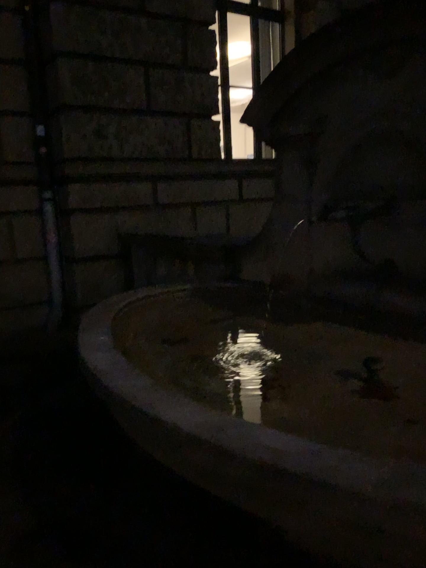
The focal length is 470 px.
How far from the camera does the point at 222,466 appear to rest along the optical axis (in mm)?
1311

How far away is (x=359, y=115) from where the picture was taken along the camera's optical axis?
7.99 ft

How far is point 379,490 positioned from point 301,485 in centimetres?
19

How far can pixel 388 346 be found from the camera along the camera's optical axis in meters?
2.55

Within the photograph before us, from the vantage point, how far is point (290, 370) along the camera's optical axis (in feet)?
10.0

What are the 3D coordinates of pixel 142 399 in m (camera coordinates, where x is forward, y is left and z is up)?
(1.53, 0.23, -0.39)

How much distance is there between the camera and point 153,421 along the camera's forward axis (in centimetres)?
153

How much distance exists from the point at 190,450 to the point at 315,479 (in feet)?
1.39

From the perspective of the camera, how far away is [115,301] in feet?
9.58

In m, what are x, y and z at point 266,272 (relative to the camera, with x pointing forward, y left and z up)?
(3.16, -0.36, 0.03)

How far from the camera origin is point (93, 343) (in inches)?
80.6

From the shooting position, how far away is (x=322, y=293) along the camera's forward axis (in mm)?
2787

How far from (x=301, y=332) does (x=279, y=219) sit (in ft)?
2.37

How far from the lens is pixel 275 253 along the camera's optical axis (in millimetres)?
3082

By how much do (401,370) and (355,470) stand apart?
1600 mm

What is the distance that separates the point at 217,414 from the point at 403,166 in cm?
164

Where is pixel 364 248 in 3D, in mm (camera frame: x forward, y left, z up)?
(2592, -830, 160)
